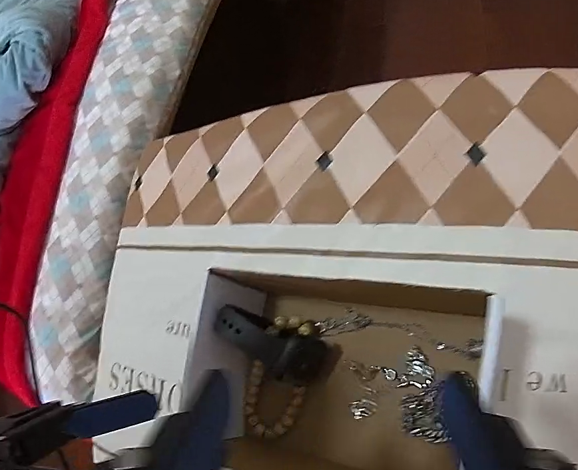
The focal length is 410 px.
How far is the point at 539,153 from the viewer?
9.47 inches

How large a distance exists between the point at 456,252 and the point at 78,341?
1.494 ft

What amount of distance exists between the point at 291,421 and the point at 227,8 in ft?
4.704

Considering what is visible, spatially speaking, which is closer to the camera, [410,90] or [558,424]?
[558,424]

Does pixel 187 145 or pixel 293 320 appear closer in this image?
pixel 293 320

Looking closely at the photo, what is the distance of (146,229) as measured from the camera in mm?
422

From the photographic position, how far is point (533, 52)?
0.714 metres

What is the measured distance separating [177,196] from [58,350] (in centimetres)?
26.2

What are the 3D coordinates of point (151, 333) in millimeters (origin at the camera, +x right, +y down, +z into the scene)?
(-135, 92, 374)

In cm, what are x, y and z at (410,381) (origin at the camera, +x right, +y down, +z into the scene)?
(7.7, 9.3, 24.2)

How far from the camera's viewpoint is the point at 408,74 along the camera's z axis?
0.851m

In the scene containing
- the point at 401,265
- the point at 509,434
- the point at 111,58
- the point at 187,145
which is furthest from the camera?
the point at 111,58

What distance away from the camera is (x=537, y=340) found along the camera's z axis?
0.209m

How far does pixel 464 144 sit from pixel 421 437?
204 mm

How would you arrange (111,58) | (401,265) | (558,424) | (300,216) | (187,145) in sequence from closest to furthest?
(558,424)
(401,265)
(300,216)
(187,145)
(111,58)

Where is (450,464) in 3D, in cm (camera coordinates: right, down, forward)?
(9.8, 14.1, 21.1)

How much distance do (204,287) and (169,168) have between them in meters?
0.216

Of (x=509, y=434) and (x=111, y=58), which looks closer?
(x=509, y=434)

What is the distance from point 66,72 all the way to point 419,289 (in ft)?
2.187

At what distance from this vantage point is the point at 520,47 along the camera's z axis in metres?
0.732

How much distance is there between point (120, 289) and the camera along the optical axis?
42.0cm

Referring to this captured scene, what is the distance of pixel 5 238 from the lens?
0.527m

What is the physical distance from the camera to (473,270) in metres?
0.244
